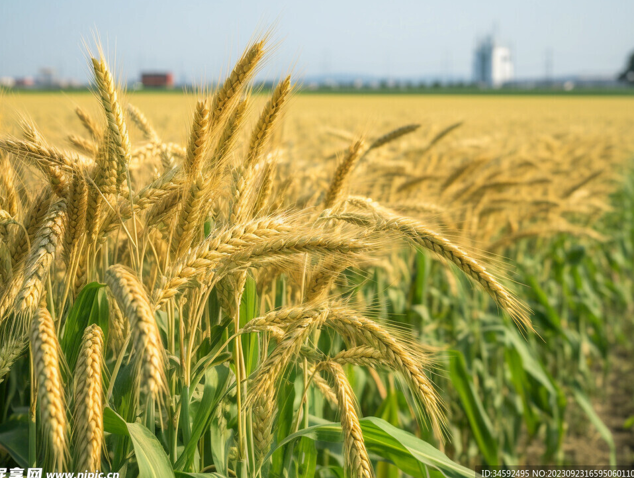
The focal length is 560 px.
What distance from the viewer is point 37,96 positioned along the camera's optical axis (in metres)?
30.3

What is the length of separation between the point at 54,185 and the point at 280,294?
3.32 ft

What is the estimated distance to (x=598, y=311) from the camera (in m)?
4.78

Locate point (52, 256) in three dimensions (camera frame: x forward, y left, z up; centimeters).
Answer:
(105, 50, -3)

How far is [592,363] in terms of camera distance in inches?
209

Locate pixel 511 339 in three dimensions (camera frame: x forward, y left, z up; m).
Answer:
(3.14, -1.10, -0.57)

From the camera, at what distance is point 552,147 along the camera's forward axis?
759 cm

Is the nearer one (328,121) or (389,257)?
(389,257)

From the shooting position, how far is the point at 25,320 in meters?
1.16

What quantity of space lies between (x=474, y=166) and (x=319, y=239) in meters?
2.72

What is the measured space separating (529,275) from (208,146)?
326 centimetres

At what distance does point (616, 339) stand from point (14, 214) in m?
6.03

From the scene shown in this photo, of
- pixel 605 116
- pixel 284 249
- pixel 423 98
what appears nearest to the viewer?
pixel 284 249

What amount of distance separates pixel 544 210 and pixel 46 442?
4.07 m

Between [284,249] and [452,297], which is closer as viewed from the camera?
[284,249]

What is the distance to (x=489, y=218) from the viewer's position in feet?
13.0

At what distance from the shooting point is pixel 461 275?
3401 mm

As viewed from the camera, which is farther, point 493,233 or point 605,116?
point 605,116

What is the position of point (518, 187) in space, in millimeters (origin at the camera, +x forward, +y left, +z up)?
(4978, -1801, 459)

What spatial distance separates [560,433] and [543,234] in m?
1.32

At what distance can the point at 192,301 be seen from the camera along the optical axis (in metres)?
1.15

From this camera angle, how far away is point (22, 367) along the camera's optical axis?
6.00ft

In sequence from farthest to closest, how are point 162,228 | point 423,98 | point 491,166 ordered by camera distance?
1. point 423,98
2. point 491,166
3. point 162,228
